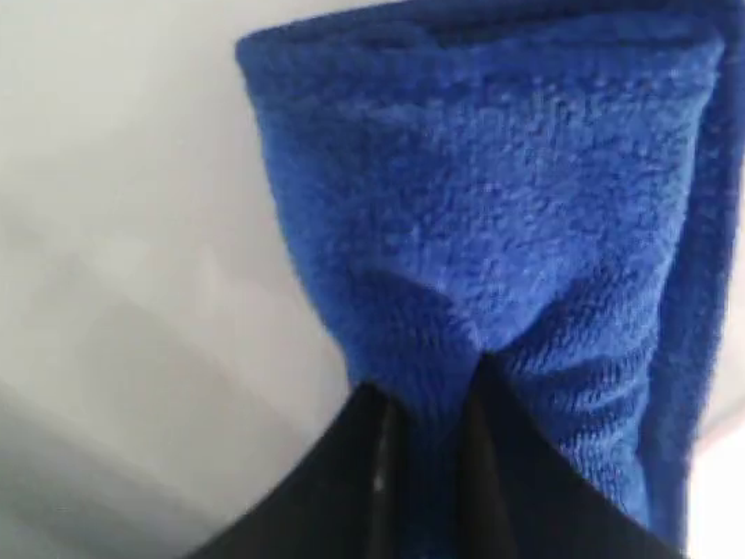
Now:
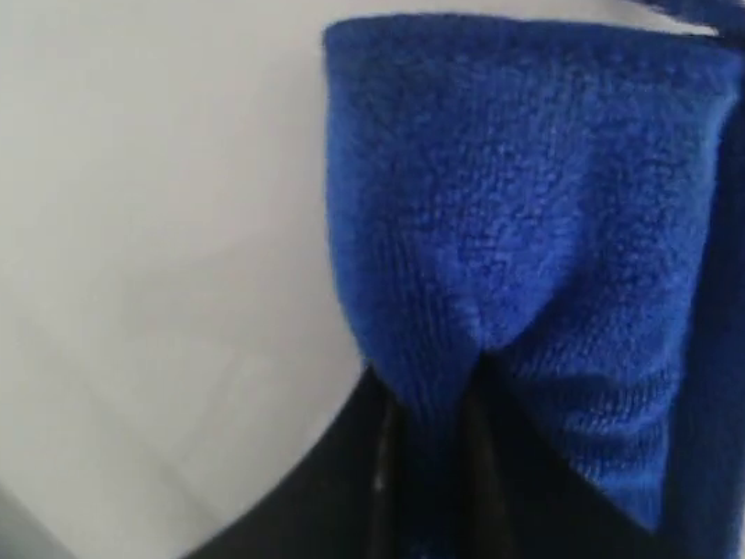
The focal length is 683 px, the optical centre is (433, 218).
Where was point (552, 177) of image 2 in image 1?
moved
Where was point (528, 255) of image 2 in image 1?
moved
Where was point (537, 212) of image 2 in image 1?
moved
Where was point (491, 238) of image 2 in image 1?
moved
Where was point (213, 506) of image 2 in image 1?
[88, 284]
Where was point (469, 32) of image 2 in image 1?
moved
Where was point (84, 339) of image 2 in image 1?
out of view
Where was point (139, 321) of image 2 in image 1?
out of view
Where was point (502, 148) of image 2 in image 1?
moved
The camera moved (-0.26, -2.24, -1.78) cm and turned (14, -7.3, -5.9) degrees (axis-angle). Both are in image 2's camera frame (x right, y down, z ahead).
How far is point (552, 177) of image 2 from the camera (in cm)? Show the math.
Same point in image 1: it moved, so can't triangulate
Depth ≈ 11.2 cm
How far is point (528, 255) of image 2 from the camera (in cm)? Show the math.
Same point in image 1: it moved, so can't triangulate
Depth ≈ 11.3 cm
